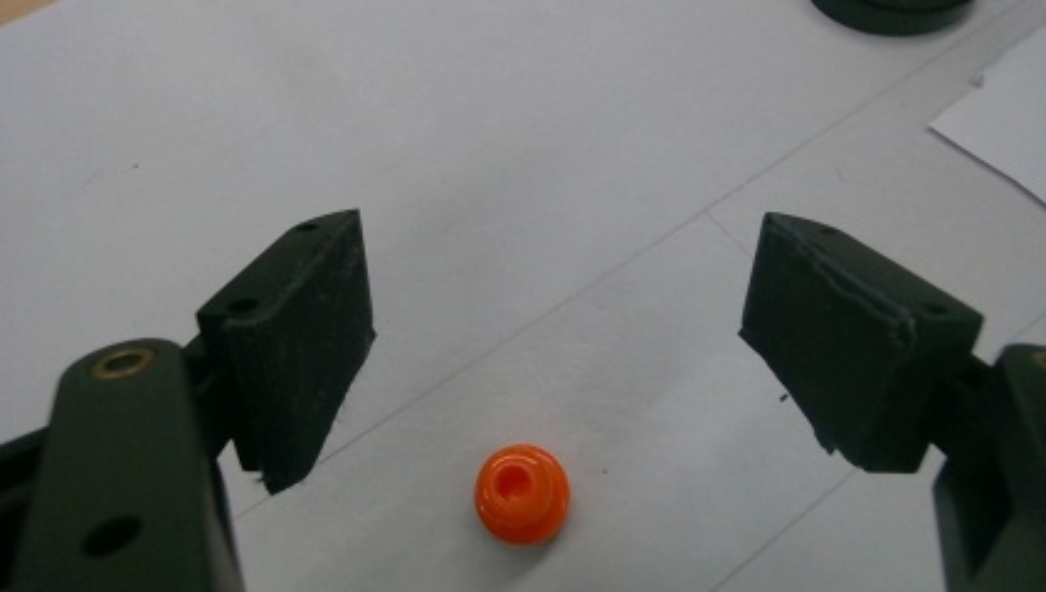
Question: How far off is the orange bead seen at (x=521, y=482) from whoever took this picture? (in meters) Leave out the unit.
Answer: 0.139

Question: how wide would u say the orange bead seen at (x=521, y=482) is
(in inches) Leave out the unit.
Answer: 1.0

